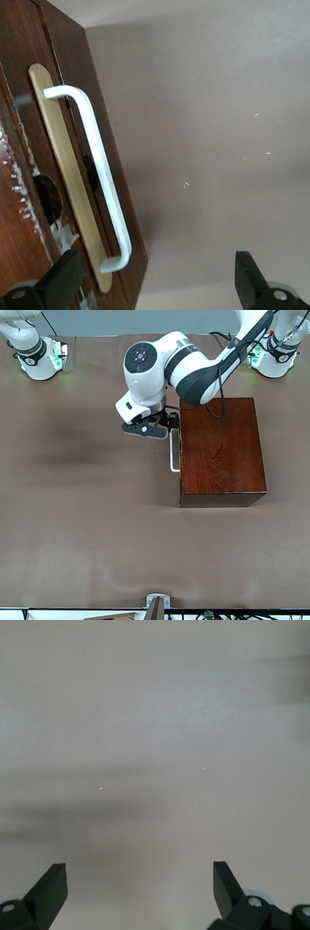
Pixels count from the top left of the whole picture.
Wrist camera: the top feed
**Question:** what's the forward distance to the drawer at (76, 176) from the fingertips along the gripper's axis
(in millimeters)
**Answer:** Roughly 74 millimeters

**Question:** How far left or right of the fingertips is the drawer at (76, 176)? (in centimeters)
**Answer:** 7.7 centimeters left

